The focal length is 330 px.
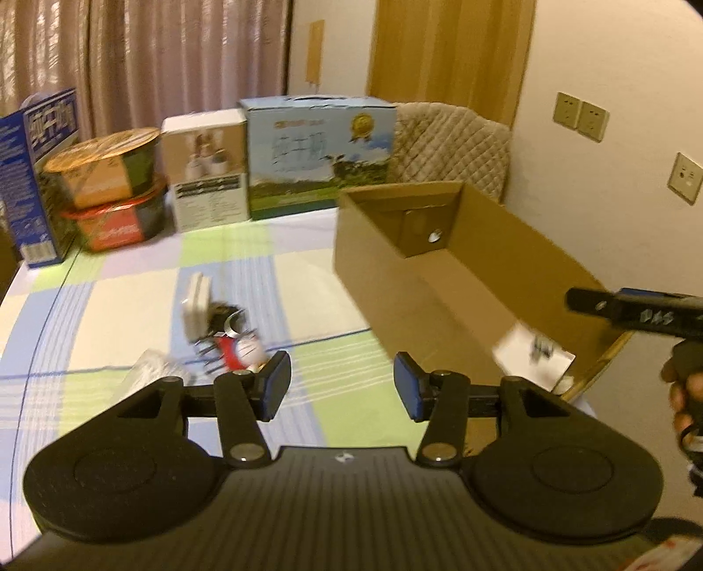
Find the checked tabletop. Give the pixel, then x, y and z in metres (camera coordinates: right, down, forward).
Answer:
(132, 303), at (-0.290, 0.034, 0.384)

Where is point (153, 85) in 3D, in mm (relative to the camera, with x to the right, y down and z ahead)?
(-825, -834, 1064)

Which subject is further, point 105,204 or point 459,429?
point 105,204

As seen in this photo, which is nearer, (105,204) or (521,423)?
(521,423)

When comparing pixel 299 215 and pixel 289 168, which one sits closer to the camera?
pixel 289 168

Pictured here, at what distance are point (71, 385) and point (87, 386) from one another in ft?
0.086

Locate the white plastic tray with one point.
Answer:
[532, 354]

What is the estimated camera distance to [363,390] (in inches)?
13.05

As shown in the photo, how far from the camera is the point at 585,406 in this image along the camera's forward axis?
30.8cm

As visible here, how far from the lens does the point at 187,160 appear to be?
1.476ft

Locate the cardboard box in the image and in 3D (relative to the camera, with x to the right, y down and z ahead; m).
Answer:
[519,272], at (0.244, -0.008, 0.413)

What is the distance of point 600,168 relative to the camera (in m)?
0.607

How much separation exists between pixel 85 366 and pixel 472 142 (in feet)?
3.005

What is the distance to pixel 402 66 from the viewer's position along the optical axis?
62.8 centimetres

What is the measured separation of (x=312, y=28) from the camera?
0.823 meters

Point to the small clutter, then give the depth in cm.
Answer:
(224, 330), 34.4 cm

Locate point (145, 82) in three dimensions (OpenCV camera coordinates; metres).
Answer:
(-0.843, -0.834, 1.021)

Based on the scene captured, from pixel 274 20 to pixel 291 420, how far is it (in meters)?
1.471

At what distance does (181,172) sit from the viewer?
0.457 metres

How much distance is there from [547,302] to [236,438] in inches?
16.72

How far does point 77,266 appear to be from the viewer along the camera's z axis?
0.421 m
